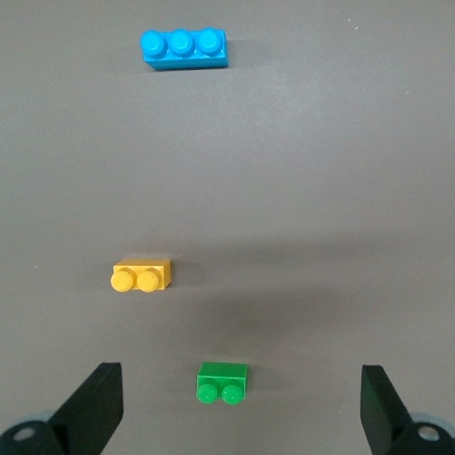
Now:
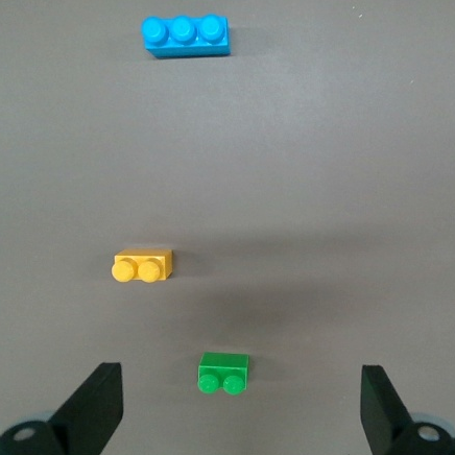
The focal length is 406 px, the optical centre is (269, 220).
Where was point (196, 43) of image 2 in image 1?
[194, 55]
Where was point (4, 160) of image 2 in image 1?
[5, 171]
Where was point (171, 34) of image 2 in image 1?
[170, 47]
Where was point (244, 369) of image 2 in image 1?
[243, 379]
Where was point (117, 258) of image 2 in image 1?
[116, 268]
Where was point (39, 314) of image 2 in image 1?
[38, 324]
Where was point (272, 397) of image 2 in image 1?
[271, 406]
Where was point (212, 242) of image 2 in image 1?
[210, 252]
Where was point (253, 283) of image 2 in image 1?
[251, 292]
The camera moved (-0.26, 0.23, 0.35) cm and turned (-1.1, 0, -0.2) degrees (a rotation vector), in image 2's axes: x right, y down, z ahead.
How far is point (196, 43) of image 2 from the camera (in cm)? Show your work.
In image 1: (194, 55)
Lens distortion: small
With the camera's turn undone = (194, 55) rotated by (1.1, 0, 0.2) degrees = (194, 46)
Shift in y = 46 − 43 = 3 px, too small to triangulate
Estimated depth ≈ 45.6 cm
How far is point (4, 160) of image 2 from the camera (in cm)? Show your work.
In image 1: (5, 171)
Lens distortion: small
With the camera's turn undone = (5, 171) rotated by (1.1, 0, 0.2) degrees = (5, 162)
Shift in y = 162 − 160 = 2 px, too small to triangulate
Estimated depth ≈ 51.3 cm
